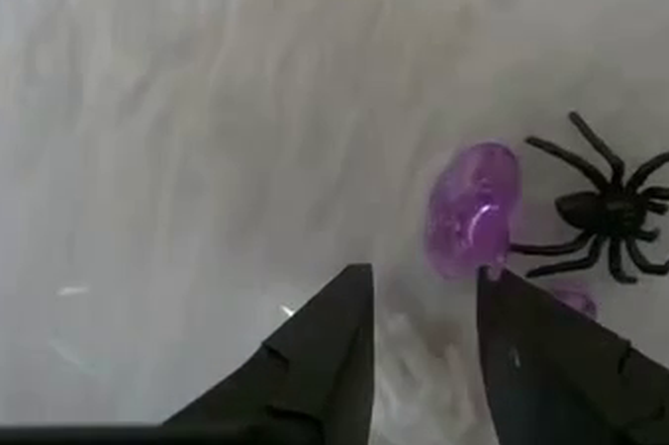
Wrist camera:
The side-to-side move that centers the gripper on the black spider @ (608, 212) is 31 mm right.
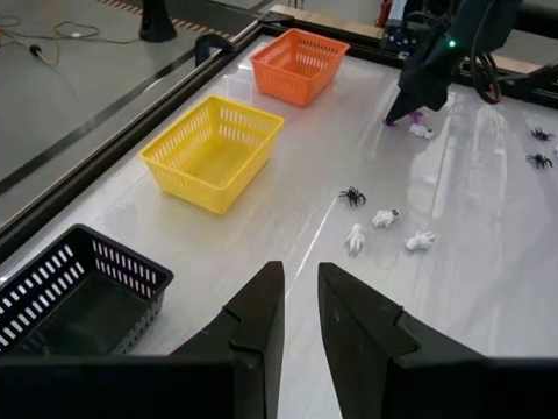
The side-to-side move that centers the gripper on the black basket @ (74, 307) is 188 mm left.
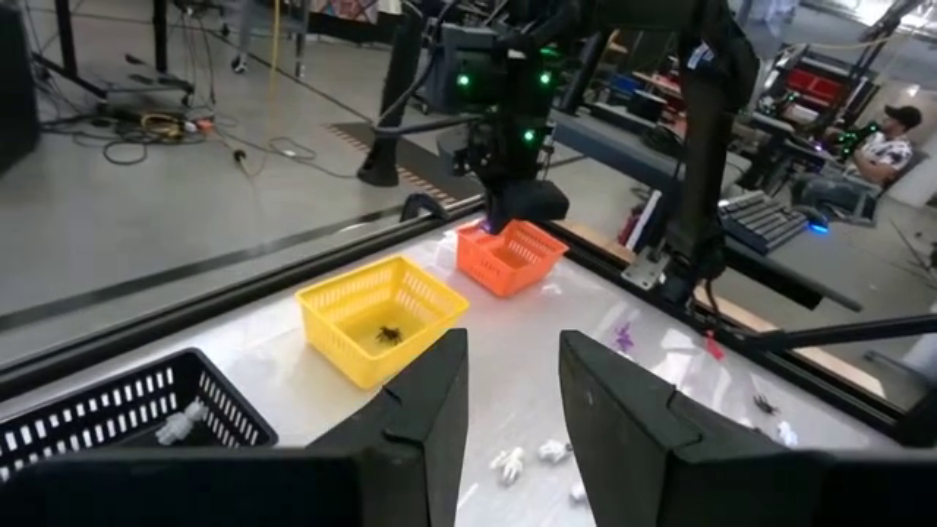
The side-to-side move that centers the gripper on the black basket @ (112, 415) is 264 mm left.
